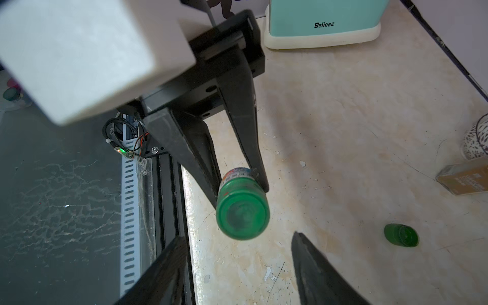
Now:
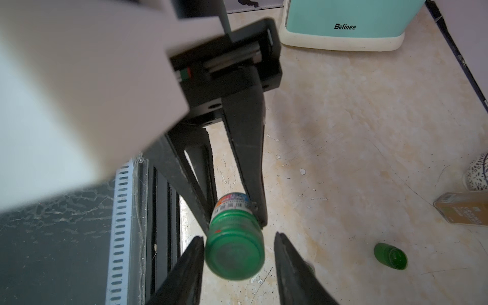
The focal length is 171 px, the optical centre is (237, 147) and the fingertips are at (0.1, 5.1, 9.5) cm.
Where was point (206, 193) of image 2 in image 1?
[212, 172]
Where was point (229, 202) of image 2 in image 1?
[233, 174]
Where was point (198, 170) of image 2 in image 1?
[203, 154]
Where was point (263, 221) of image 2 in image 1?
[265, 187]
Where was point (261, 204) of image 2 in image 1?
[261, 170]
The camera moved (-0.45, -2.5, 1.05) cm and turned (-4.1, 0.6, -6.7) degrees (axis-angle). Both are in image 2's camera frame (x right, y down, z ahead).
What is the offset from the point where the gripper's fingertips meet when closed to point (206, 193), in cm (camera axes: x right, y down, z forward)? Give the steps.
In image 1: (212, 172)
Lens distortion: small
With the camera's turn undone = (212, 172) rotated by (4.1, -0.6, 6.7) degrees = (208, 157)
Parallax in y = 157 - 193 = -36 px
Pixels from centre = 157 - 147 = 10 px
Depth = (focal length · move down - pixels from centre · move ahead) / parallax = (171 · (-2.5) - 10 · 1.05) / (-36) = (-427.5 - 10.5) / (-36) = -438 / (-36) = 12.2 cm
Right of the camera ≈ -2.2 cm
Down from the camera ≈ 3.1 cm
From the fingertips = (right, down, depth) - fingertips = (-2.2, 3.1, 12.2) - (0.1, 5.1, 9.5) = (-2.3, -2.0, 2.7) cm
Would the fingertips close on that exact spot? no
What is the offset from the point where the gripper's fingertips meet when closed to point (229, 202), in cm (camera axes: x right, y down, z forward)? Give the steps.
In image 1: (233, 174)
Lens distortion: small
With the camera's turn undone = (233, 174) rotated by (4.1, -0.6, 6.7) degrees = (229, 161)
Parallax in y = 161 - 202 = -41 px
Pixels from centre = 161 - 147 = 14 px
Depth = (focal length · move down - pixels from centre · move ahead) / parallax = (171 · (-2.5) - 14 · 1.05) / (-41) = (-427.5 - 14.7) / (-41) = -442.2 / (-41) = 10.8 cm
Right of the camera ≈ -0.5 cm
Down from the camera ≈ 3.3 cm
From the fingertips = (right, down, depth) - fingertips = (-0.5, 3.3, 10.8) - (0.1, 5.1, 9.5) = (-0.6, -1.8, 1.3) cm
Would the fingertips close on that exact spot? no
